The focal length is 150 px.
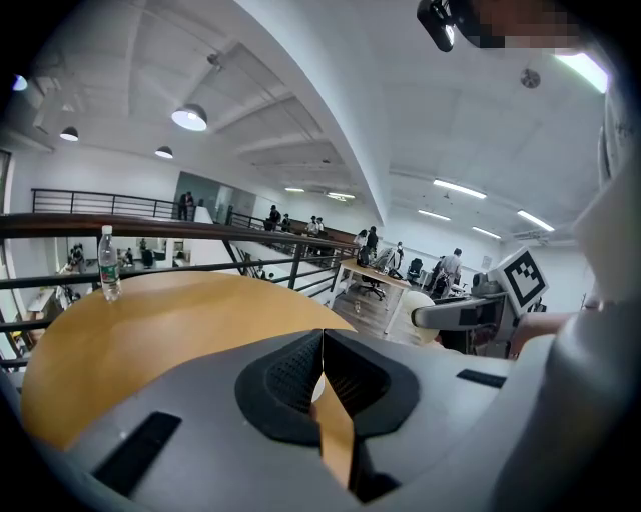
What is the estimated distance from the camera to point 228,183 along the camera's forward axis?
17.402ft

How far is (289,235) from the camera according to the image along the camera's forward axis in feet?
4.15

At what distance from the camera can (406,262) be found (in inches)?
231.77

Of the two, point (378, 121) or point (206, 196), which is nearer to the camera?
point (378, 121)

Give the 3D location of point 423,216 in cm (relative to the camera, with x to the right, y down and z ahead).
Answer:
(424.3, -162.8, 554.8)

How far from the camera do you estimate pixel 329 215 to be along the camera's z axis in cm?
630.1

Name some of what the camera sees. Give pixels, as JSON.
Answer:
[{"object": "bottle", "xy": [108, 265]}]

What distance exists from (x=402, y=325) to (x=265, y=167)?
719.4 centimetres

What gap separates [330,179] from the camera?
19.083ft

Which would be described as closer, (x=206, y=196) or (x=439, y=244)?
(x=206, y=196)

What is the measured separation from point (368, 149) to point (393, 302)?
9.979 feet

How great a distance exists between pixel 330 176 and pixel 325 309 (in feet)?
19.39

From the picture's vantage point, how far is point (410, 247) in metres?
5.79

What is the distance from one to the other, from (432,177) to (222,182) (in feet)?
23.99

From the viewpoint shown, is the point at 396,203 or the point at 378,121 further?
the point at 396,203

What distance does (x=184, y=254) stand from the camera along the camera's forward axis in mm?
4255

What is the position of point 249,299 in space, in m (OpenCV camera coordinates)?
(-0.296, 0.183, 0.576)

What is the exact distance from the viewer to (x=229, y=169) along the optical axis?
5087 millimetres
